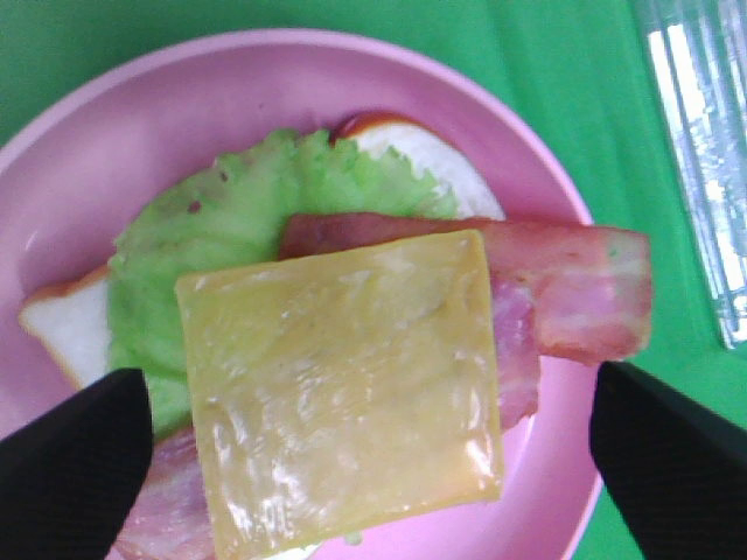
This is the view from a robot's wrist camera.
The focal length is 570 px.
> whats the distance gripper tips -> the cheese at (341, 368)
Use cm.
4.4 cm
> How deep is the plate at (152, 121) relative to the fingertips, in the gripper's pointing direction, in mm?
57 mm
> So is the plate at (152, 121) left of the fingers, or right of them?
left
